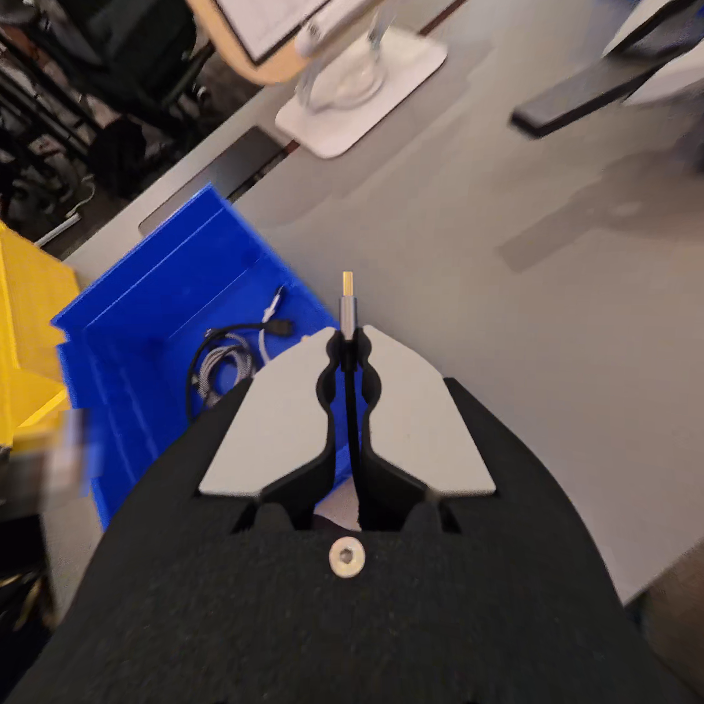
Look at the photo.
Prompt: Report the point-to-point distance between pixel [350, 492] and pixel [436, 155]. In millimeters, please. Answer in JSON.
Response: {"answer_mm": 392}

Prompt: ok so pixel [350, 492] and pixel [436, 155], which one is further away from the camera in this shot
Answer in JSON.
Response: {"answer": "pixel [436, 155]"}

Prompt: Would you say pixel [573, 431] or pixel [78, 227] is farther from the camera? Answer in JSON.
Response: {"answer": "pixel [78, 227]"}

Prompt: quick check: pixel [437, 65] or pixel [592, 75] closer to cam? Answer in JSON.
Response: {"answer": "pixel [592, 75]"}

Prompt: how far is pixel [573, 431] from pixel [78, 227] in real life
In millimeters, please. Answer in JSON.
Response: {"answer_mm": 2633}

